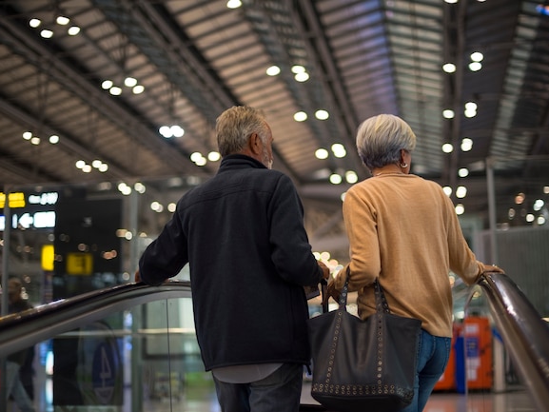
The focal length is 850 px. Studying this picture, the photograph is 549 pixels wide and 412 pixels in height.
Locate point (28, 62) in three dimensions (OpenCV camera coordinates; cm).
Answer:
(-517, -302, 1786)

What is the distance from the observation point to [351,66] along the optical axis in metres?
21.1

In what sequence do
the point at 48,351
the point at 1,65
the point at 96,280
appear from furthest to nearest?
1. the point at 1,65
2. the point at 96,280
3. the point at 48,351

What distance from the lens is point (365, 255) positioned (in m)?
2.51

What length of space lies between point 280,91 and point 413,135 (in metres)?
20.3

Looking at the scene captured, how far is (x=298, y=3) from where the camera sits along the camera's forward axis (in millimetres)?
16629

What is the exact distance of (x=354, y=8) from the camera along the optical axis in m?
17.6

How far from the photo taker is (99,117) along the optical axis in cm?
2223

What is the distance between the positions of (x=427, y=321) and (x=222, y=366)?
0.62 metres

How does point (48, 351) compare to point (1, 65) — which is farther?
point (1, 65)

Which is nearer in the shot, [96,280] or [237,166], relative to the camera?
[237,166]

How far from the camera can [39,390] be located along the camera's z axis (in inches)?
159

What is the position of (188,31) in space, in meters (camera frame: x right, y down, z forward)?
(-1.78, -3.62, 17.70)

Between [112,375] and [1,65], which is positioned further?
[1,65]

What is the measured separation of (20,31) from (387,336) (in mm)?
15264

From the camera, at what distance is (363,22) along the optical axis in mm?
18533

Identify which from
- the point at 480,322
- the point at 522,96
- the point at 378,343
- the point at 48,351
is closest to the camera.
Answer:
the point at 378,343

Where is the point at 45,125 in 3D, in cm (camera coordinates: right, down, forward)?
(-585, -206, 2170)

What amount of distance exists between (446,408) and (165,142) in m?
17.6

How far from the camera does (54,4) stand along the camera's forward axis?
1505 centimetres

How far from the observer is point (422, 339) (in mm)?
2508

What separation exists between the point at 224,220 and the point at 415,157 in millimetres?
30098

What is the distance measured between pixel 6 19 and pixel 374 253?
14814mm
